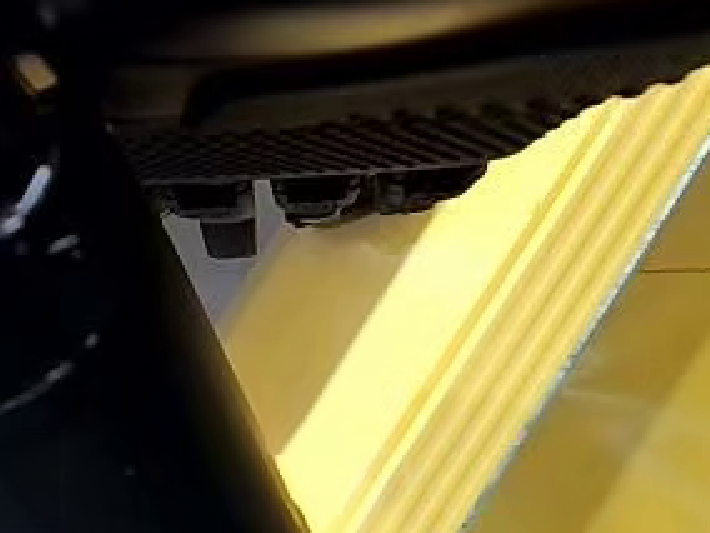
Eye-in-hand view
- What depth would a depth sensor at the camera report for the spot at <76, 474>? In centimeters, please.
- I'd estimate 5.7 centimeters.
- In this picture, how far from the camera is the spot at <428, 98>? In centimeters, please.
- Looks like 7.0 centimeters.
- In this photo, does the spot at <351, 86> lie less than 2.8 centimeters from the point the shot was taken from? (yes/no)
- No.
